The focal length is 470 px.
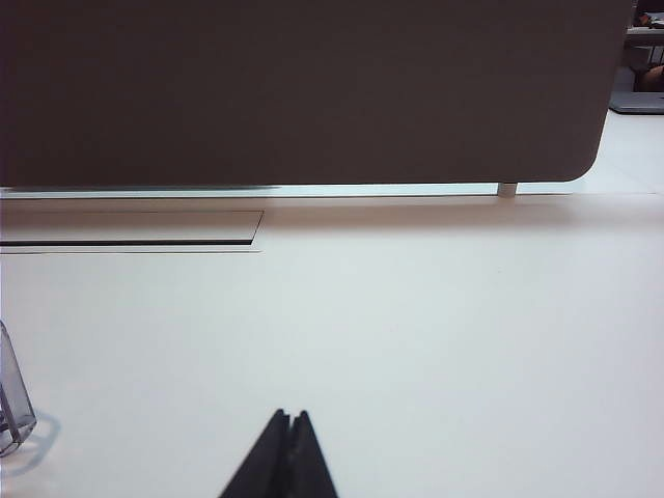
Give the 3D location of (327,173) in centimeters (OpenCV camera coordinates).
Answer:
(-1.4, -9.7, 62.1)

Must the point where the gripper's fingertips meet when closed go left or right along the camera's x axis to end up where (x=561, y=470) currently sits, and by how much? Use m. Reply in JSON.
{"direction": "right", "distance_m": 0.136}

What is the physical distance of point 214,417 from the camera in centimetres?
30.5

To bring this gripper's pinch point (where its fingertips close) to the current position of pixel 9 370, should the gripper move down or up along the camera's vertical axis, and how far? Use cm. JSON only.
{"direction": "down", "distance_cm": 2.7}

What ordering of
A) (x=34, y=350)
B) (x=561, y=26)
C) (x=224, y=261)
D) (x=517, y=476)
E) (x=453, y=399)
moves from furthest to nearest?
(x=561, y=26), (x=224, y=261), (x=34, y=350), (x=453, y=399), (x=517, y=476)

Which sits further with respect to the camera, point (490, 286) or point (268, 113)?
point (268, 113)

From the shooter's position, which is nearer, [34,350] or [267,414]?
[267,414]

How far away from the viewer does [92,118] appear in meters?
0.59

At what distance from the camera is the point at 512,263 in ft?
1.58

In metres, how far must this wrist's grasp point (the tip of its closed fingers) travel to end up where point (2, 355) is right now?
0.22

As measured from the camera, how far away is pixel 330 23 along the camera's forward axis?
1.725ft

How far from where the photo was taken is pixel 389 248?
1.681ft

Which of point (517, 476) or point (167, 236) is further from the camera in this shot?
point (167, 236)

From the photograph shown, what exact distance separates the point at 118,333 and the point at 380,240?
0.28 meters

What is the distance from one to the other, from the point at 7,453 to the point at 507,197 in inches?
23.25

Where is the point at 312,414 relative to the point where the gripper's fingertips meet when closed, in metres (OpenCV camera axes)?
(-0.007, 0.071, 0.211)

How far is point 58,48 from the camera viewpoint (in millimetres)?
541

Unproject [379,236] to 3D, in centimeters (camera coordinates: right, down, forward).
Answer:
(4.7, -1.3, 53.8)

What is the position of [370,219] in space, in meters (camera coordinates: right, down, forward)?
(0.041, -0.035, 0.580)

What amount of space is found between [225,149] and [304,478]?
568 millimetres

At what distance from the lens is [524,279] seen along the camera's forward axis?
45.3cm

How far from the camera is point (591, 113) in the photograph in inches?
22.77

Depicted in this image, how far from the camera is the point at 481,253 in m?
0.50

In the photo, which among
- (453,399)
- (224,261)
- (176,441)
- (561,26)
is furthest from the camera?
(561,26)

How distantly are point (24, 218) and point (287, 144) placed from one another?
0.34m

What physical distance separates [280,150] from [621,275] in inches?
16.01

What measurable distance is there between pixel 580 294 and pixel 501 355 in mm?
128
